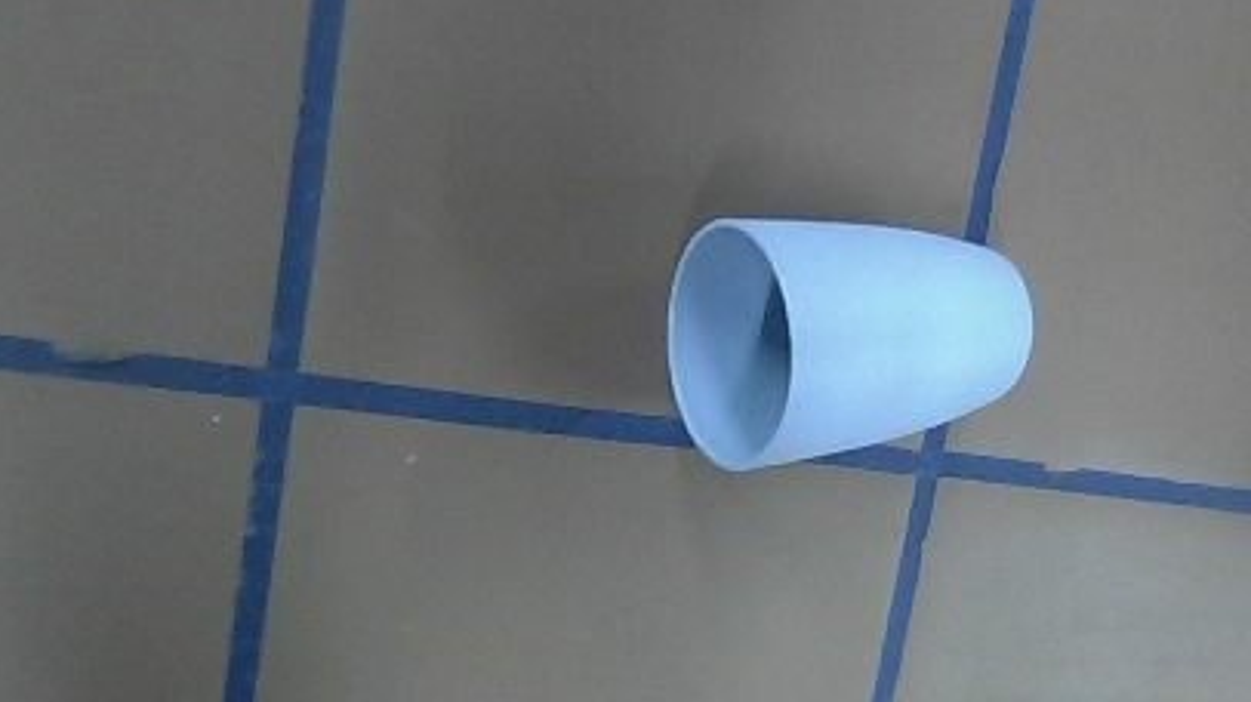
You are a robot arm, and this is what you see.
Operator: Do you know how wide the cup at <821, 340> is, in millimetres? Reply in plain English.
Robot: The true width of the cup at <821, 340> is 69 mm.
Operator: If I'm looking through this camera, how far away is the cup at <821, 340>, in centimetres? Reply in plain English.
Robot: Measured from the camera, the cup at <821, 340> is 42.8 cm away.
